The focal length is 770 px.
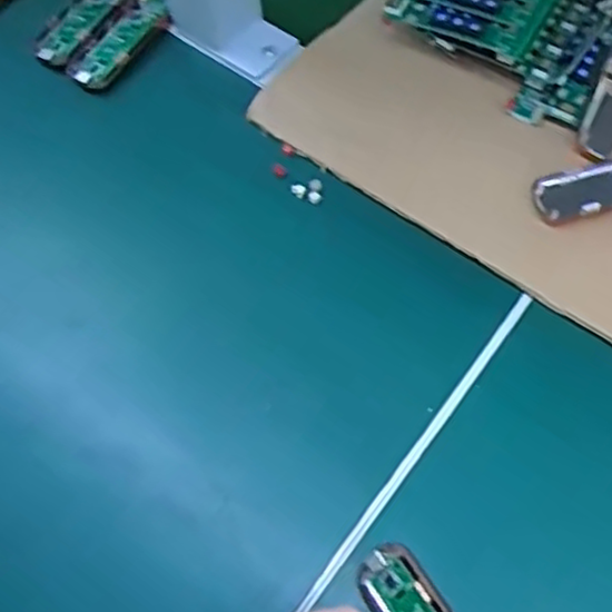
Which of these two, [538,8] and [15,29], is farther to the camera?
[15,29]

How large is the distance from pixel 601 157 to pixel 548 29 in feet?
0.30

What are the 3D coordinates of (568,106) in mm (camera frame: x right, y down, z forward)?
(150, -115, 426)

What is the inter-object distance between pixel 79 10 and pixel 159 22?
53mm

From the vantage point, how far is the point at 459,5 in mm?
437

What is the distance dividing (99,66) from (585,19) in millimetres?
296

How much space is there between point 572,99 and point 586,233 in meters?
0.08

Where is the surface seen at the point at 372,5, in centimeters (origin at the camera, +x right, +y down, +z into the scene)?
(4.2, -18.9, 47.1)

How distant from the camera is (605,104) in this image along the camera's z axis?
0.42 m

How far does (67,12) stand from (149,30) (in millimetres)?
53

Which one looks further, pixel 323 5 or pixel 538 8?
pixel 323 5

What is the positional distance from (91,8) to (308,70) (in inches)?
5.68

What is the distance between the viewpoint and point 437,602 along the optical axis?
12.34 inches

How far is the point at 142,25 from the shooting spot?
18.50 inches

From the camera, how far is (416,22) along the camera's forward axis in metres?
0.44

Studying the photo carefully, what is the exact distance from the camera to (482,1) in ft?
1.44

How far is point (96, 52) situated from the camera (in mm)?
460

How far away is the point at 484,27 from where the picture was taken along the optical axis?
1.396ft

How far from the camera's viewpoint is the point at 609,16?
17.38 inches

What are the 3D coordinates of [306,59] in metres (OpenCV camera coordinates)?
(0.000, -0.149, 0.456)
